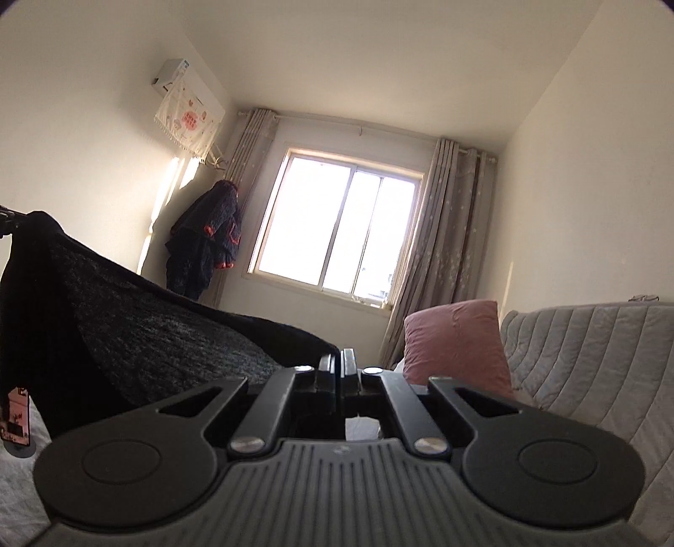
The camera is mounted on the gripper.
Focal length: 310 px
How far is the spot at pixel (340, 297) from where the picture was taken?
2728 mm

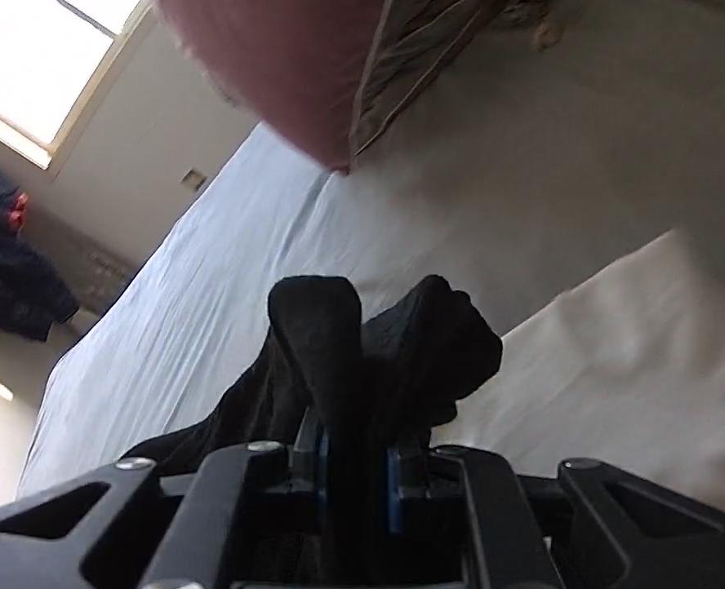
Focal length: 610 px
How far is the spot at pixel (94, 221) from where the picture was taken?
2717 mm

